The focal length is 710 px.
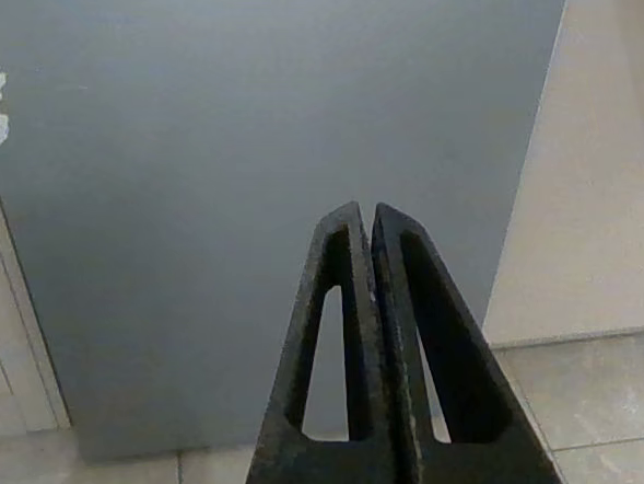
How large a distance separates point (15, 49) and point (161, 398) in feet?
1.659

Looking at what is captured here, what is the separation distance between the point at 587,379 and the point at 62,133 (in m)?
0.939

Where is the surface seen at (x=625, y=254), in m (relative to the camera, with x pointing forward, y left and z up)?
(1.095, -0.468, -0.019)

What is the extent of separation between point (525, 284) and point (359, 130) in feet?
1.531

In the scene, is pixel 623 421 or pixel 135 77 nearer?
pixel 135 77

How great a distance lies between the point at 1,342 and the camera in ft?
3.067

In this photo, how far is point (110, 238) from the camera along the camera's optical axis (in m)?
0.779

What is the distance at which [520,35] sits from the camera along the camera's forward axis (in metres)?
0.731

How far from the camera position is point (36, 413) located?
102.8 cm

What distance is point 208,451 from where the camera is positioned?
1.049 meters

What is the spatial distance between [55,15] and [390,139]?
1.172 feet

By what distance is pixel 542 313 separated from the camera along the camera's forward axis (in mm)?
1147

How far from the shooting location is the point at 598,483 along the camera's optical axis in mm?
1075

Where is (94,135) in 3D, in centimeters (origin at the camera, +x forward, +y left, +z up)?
(70.0, 22.5, 10.6)

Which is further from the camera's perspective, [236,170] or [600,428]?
[600,428]

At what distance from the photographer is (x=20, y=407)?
1.016 m

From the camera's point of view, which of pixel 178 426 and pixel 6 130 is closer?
pixel 6 130

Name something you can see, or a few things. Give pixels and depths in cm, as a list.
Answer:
- bottom fridge door [261, 128]: 73.4 cm
